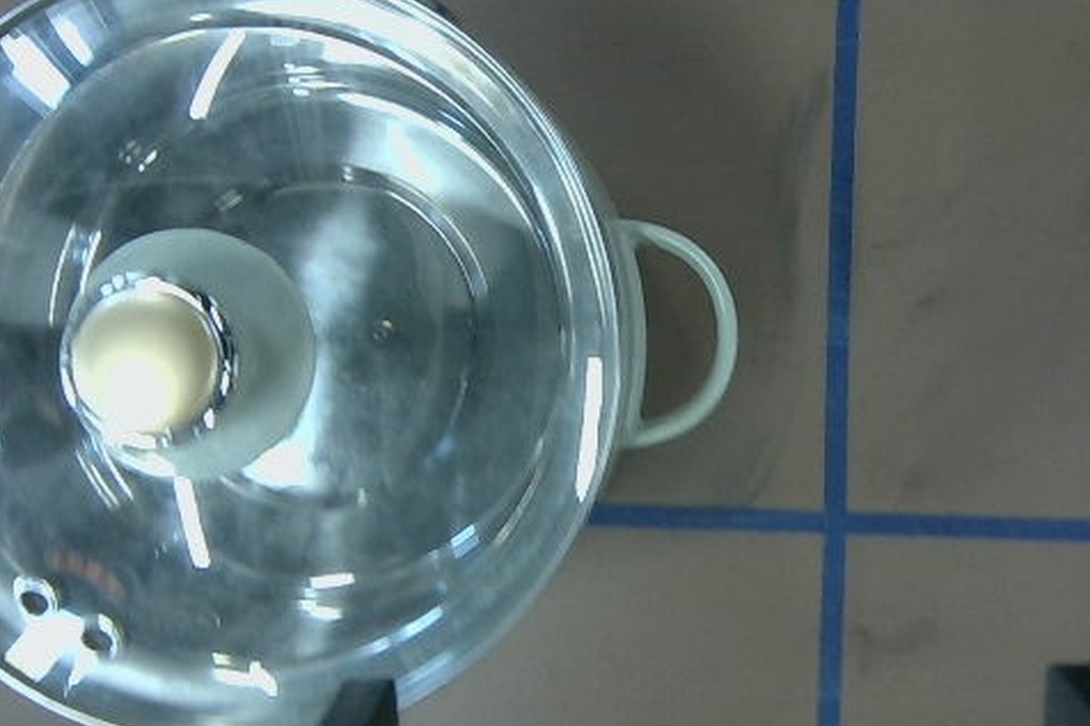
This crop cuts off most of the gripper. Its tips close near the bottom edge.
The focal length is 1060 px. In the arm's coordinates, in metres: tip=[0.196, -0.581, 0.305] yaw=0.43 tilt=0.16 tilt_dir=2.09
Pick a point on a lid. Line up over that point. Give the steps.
Lid: pixel (259, 319)
Spot straight below the gripper: (676, 479)
Error right in the picture ~ -0.113 m
Error up in the picture ~ 0.063 m
Picture right, in the arm's axes = (cos(yaw), sin(yaw)) = (cos(0.43), sin(0.43)) = (0.909, 0.417)
Picture up, in the arm's axes = (-sin(yaw), cos(yaw)) = (-0.417, 0.909)
Move = error right * picture right + error up * picture up = -0.113 * (0.909, 0.417) + 0.063 * (-0.417, 0.909) = (-0.129, 0.010) m
Target = tip + move = (0.196, -0.581) + (-0.129, 0.010) = (0.067, -0.571) m
Length of the move = sqrt((-0.129)**2 + 0.010**2) = 0.129 m
Lined up to begin with (within 0.02 m)? 0.129 >= 0.02, so no
